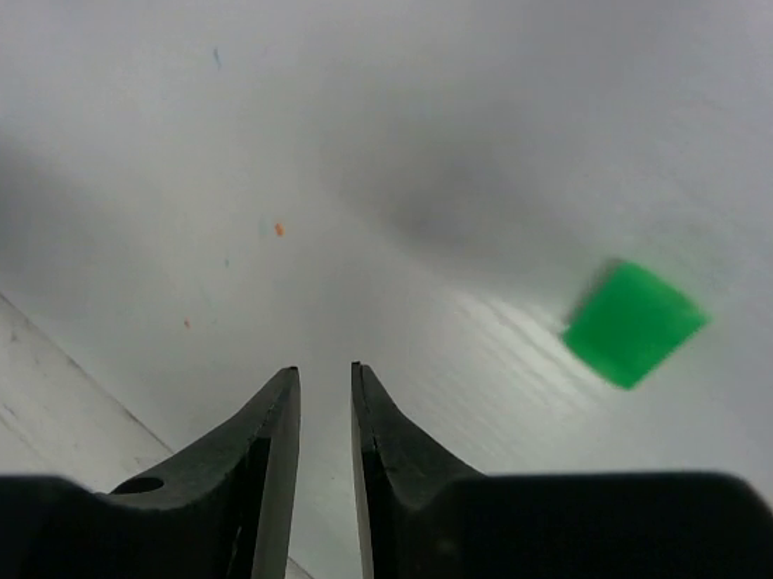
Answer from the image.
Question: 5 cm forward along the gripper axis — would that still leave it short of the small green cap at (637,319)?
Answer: No.

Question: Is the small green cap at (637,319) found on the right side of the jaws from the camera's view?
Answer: Yes.

